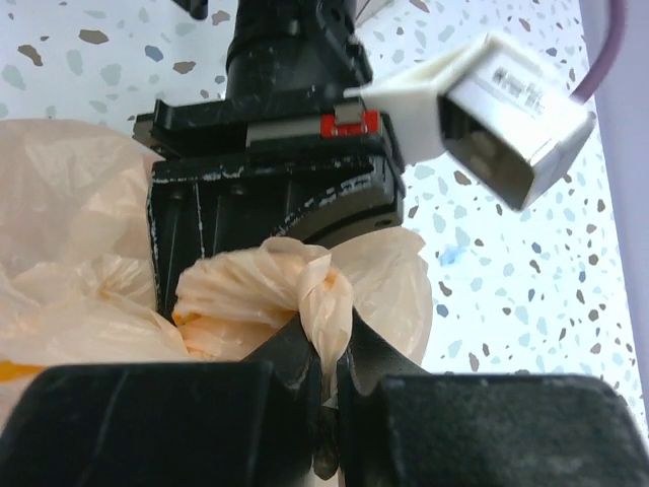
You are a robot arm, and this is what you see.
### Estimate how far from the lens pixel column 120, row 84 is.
I'd estimate 32.5 cm.

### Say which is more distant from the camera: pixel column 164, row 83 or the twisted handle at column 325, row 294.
Looks like pixel column 164, row 83.

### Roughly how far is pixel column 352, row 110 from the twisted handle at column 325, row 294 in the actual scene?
They're about 6.3 cm apart.

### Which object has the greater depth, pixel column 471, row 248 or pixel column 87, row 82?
Pixel column 471, row 248 sits farther back.

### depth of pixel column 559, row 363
46.1 cm.

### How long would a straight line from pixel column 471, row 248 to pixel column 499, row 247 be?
Best guess: 4.1 cm.

